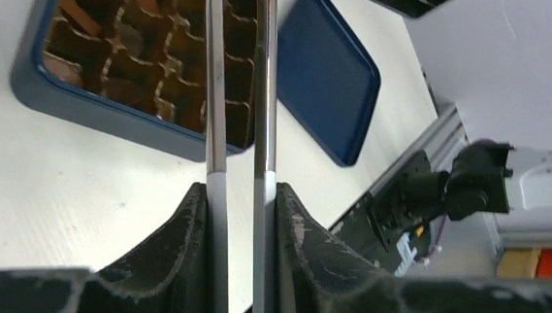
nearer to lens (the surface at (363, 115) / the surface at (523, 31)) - the surface at (363, 115)
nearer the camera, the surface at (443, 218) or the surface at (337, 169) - the surface at (337, 169)
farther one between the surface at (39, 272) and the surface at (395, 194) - the surface at (395, 194)
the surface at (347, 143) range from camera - 55.5 centimetres
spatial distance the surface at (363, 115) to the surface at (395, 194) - 12.1 centimetres
